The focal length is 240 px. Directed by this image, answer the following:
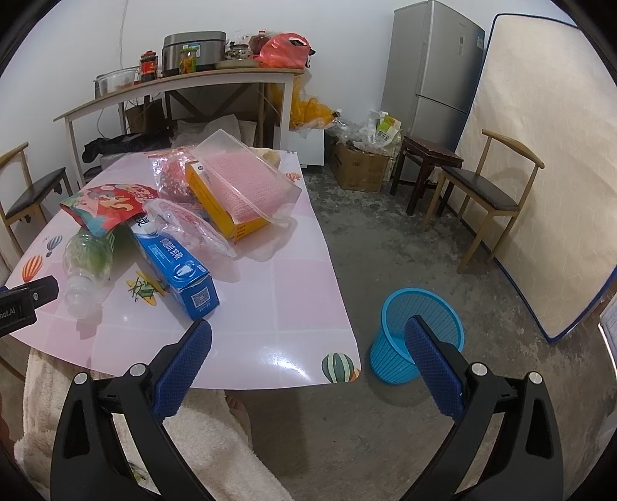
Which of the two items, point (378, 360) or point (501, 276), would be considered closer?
point (378, 360)

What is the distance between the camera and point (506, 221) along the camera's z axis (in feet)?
3.378

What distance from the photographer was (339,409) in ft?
1.799

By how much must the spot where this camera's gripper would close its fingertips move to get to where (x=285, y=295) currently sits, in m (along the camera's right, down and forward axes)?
(-0.022, 0.005, 0.116)

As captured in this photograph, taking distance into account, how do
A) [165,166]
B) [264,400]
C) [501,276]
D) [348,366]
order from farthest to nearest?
1. [501,276]
2. [264,400]
3. [165,166]
4. [348,366]

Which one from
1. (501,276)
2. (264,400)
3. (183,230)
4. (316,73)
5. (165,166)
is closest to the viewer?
(183,230)

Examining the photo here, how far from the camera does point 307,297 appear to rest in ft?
0.808

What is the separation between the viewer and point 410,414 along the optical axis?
529 mm

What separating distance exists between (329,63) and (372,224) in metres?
1.521

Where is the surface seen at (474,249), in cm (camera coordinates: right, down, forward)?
(79.4, -2.5, 91.5)

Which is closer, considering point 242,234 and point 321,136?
point 242,234

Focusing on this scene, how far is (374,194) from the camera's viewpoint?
152.4 centimetres

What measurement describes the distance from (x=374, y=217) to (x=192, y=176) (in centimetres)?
115.9

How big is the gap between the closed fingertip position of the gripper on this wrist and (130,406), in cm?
10.0

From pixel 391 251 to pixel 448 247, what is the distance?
1.341 feet

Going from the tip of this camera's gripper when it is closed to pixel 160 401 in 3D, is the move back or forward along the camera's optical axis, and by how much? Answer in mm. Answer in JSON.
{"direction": "back", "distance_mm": 75}

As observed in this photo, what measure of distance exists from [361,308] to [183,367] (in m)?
0.802

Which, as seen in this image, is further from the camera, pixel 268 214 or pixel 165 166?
pixel 165 166

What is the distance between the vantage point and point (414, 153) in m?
1.253

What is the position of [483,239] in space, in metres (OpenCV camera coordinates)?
(1.148, -0.103, 1.219)

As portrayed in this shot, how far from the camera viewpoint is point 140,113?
1132mm

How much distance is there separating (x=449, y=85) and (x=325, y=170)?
48.78 inches

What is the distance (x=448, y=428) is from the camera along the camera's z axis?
47.6 cm

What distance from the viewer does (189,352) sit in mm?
84

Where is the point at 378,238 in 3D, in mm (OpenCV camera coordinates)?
(365, -82, 1151)

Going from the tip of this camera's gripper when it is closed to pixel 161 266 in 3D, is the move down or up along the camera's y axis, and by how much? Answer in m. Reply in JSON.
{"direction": "up", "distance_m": 0.026}

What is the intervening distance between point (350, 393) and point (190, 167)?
2.162 feet
